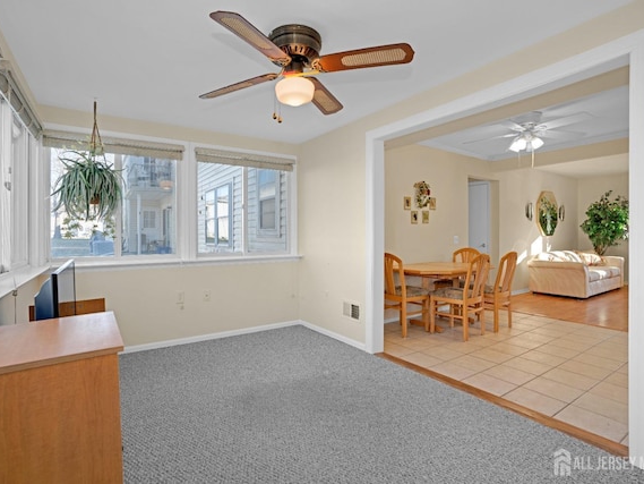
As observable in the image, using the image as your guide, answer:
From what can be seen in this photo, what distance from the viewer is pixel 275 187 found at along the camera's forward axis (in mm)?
4781

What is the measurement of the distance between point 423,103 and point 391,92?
29cm

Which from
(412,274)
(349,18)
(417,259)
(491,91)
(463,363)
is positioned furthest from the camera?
(417,259)

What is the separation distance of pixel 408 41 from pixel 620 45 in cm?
111

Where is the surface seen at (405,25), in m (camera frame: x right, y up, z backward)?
(0.49, 1.26, -2.16)

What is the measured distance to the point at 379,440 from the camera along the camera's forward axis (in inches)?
84.3

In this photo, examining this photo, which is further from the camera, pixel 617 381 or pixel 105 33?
pixel 617 381

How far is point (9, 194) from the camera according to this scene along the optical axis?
96.5 inches

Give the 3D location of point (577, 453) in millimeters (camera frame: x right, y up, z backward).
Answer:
(1392, -1154, -2049)

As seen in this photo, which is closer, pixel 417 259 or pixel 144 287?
pixel 144 287

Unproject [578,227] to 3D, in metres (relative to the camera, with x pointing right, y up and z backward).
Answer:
(6.22, 0.36, -9.11)

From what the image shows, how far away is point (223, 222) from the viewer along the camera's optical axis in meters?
4.44

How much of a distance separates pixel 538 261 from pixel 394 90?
215 inches

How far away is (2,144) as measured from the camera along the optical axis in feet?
7.53

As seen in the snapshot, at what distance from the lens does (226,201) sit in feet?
14.7

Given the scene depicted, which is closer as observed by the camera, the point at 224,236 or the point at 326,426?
the point at 326,426

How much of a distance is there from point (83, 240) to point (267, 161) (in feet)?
7.09

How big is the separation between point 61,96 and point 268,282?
9.08ft

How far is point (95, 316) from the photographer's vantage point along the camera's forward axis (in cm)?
170

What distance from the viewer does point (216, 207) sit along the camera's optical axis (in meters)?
4.38

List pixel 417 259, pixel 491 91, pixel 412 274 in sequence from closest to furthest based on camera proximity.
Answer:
1. pixel 491 91
2. pixel 412 274
3. pixel 417 259

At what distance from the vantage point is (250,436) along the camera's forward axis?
7.07 ft

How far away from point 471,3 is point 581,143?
14.4 ft
